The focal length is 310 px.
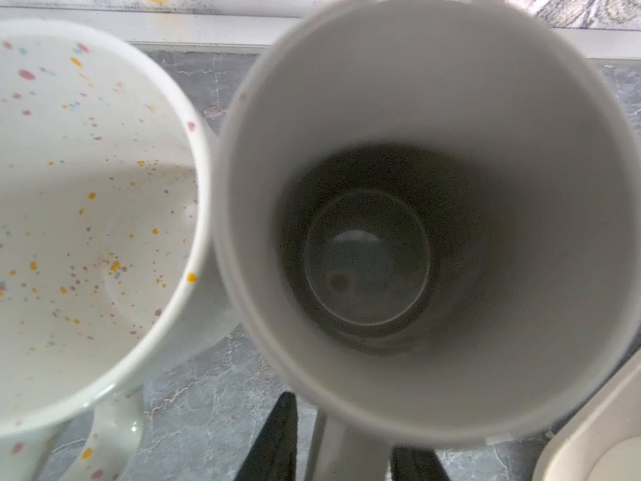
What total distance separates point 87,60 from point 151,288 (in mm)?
100

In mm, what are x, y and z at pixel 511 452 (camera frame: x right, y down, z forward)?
(94, 97, 149)

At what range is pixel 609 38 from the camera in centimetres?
18.2

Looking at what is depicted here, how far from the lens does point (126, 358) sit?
0.071 m

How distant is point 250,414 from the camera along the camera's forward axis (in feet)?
0.501

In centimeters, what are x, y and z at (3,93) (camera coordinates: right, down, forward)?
(-8.7, -3.8, 9.2)

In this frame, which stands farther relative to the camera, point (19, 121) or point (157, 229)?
point (157, 229)

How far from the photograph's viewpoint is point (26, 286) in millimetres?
117

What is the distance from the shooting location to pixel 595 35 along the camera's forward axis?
183 millimetres

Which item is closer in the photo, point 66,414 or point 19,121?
point 66,414

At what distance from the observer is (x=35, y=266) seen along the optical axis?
0.400 ft

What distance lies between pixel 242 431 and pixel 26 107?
14.1 cm

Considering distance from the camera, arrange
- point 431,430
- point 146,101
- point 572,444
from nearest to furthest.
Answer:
point 431,430 < point 146,101 < point 572,444

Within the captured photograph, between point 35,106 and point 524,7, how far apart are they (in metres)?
0.261

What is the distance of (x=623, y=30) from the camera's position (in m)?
0.183

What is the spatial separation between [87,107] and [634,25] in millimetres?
303

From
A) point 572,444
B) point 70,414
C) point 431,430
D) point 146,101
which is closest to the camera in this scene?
point 431,430

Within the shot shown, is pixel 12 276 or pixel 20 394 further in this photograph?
pixel 12 276

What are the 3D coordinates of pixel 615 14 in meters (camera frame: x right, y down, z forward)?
(0.197, -0.142, 0.191)

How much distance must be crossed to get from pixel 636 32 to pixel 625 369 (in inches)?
7.69

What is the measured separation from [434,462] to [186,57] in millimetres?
203

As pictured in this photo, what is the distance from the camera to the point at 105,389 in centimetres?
7.0

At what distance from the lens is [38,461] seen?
0.085m
